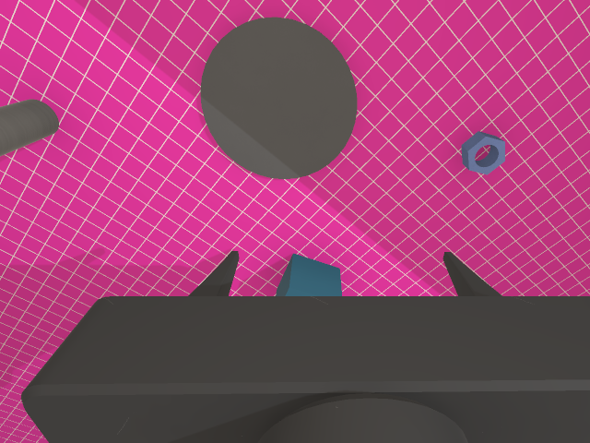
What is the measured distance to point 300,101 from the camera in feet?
0.751

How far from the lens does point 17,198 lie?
0.942 feet

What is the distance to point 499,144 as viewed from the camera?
22.3 centimetres

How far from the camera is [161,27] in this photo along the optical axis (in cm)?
21.8

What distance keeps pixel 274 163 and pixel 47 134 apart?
0.150m

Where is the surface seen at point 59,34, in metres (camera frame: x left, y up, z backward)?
(0.142, 0.114, -0.225)

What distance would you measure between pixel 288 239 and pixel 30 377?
13.18 inches

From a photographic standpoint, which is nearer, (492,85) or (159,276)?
(492,85)

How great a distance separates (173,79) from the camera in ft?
0.764

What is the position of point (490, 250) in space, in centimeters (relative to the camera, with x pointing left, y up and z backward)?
(-17.4, -2.6, -28.3)

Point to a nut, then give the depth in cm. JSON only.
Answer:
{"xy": [489, 159], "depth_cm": 23.6}

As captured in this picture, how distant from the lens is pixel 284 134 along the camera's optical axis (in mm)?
241

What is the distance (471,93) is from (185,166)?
8.29 inches

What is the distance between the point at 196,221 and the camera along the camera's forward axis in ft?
0.943

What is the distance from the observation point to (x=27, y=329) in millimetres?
363

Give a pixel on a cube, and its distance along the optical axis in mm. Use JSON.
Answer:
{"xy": [310, 279], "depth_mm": 276}

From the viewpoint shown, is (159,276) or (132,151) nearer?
(132,151)

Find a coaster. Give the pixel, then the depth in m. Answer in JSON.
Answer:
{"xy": [278, 98], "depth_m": 0.229}

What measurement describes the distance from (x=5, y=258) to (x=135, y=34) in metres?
0.228
